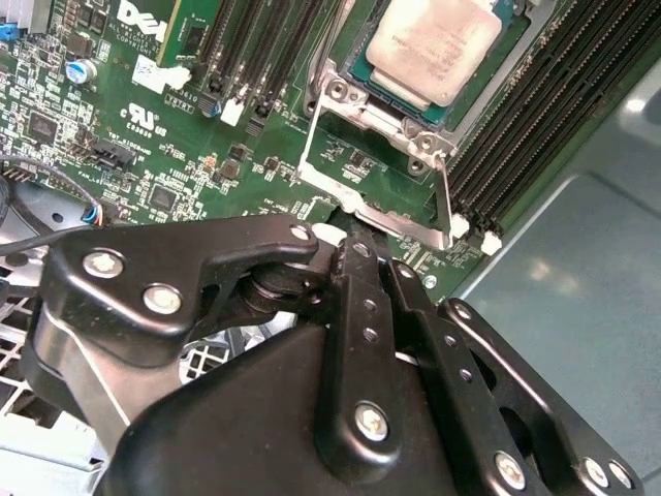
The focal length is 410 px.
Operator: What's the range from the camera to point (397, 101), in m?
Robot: 0.175 m
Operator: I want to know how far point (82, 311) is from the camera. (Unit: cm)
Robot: 6.4 cm
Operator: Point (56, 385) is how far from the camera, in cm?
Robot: 7.4 cm
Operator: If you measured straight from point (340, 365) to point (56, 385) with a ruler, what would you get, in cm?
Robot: 5.2 cm
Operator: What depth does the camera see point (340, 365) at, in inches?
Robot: 2.8 in
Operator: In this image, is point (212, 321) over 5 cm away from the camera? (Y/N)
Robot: Y
